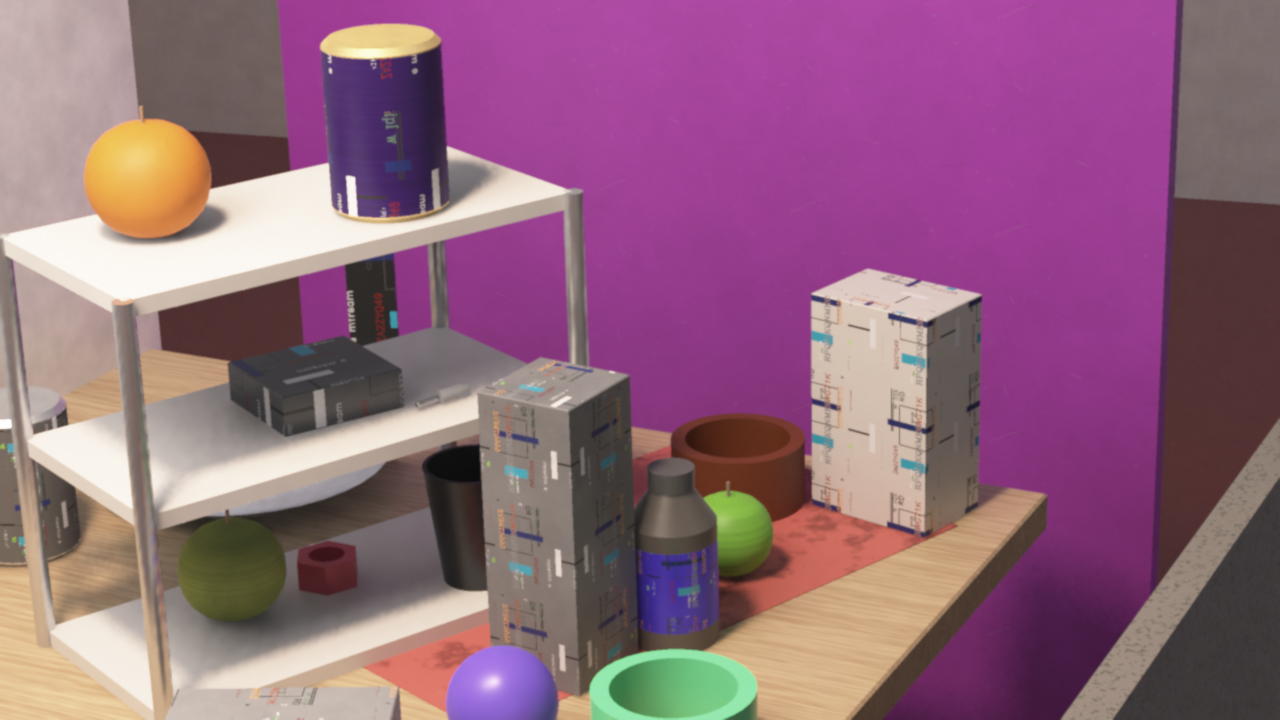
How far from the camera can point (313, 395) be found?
1.655 metres

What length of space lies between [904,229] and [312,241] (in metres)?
0.709

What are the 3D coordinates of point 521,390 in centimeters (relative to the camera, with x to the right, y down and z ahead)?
(-7.2, 1.8, 159.1)

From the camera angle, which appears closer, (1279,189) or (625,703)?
(625,703)

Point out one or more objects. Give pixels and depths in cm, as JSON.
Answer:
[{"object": "nut", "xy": [327, 568], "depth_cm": 173.9}]

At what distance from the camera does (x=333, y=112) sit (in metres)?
1.606

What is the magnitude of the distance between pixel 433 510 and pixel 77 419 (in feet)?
1.565

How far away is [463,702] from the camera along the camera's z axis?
152.5cm

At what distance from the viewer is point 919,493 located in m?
1.822

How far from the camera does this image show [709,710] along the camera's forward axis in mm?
1571

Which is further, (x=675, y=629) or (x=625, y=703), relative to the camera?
(x=675, y=629)

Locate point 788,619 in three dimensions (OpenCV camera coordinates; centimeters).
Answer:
(9.7, 17.0, 171.9)

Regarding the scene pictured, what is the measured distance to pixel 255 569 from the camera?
1683 mm

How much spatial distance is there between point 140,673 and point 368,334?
18.03 inches

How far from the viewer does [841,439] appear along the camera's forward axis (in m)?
1.855

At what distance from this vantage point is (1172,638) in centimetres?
119.8

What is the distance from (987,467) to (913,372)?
1.399 feet
